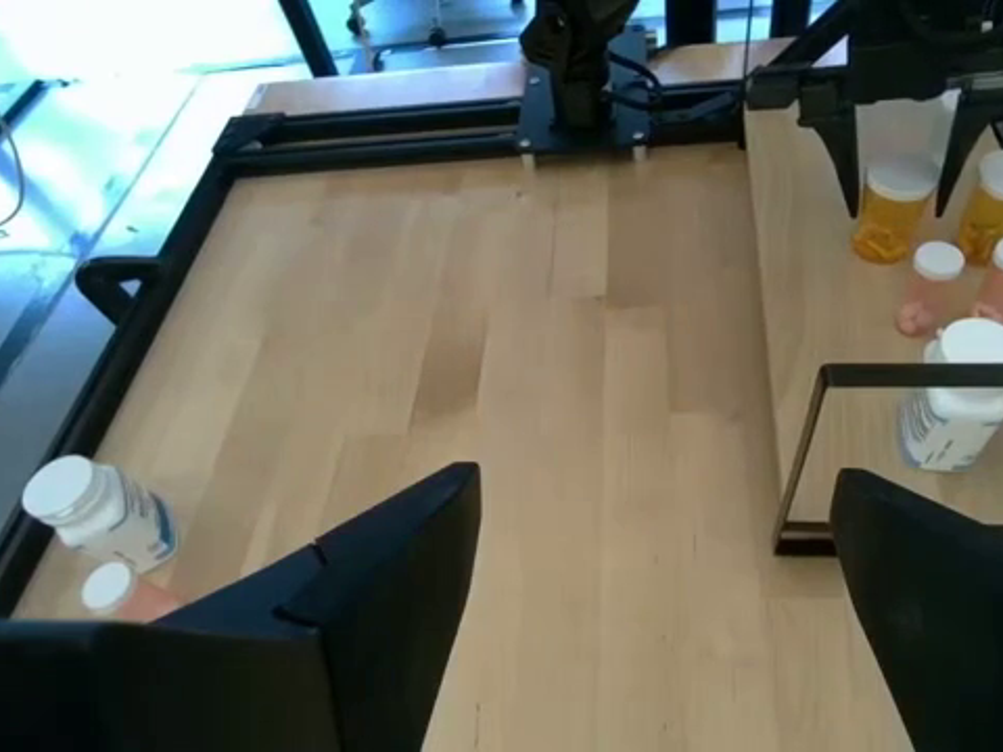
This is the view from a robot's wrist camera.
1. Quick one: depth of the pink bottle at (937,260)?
39.3 cm.
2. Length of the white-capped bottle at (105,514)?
9.0 cm.
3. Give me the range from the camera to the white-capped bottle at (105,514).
39.8 cm.
